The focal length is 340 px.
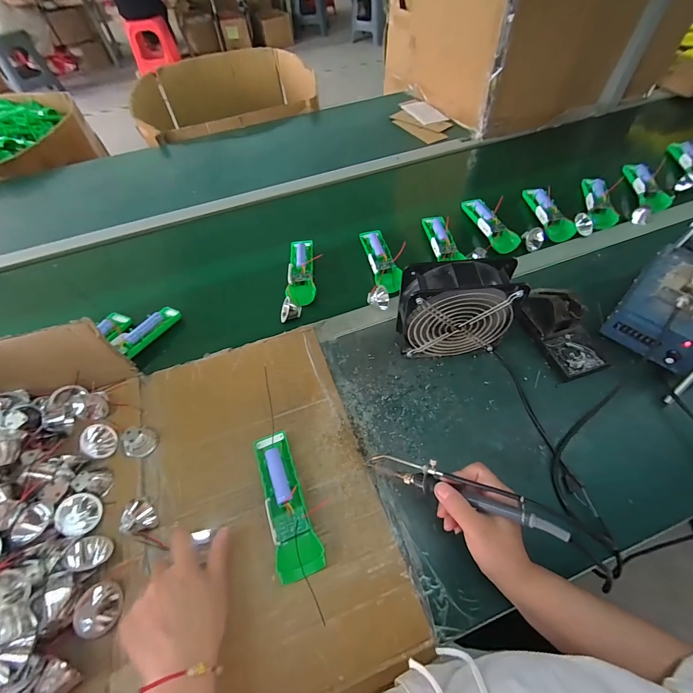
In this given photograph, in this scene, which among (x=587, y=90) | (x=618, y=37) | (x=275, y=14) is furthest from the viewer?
(x=275, y=14)

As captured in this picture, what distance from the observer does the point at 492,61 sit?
2.113 ft

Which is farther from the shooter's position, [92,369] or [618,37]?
[618,37]

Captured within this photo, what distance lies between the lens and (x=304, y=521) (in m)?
0.37

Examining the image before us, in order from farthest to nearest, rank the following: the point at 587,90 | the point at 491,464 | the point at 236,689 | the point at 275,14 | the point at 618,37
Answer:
the point at 275,14, the point at 587,90, the point at 618,37, the point at 491,464, the point at 236,689

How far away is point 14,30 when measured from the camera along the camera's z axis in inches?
68.39

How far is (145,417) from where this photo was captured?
0.47 meters

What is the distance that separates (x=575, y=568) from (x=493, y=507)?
8.1 cm

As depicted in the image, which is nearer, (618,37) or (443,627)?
(443,627)

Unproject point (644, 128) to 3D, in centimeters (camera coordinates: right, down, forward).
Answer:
(64.2, -47.1, 73.3)

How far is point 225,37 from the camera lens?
202.0 cm

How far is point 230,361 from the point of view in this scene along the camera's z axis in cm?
51.2

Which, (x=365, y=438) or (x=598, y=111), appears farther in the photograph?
(x=598, y=111)

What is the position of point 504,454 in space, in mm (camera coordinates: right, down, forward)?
(200, 137, 431)

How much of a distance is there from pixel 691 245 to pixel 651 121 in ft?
1.44

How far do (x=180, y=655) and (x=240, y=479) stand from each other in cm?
18.0

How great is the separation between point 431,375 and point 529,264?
379 millimetres

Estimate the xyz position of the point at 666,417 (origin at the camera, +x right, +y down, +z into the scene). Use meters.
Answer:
(0.410, 0.091, 0.435)

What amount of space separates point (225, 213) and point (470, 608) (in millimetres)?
929

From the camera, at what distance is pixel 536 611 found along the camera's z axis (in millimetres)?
309

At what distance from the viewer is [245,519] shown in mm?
402

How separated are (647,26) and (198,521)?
1047 mm

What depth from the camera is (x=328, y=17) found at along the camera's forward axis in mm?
2072
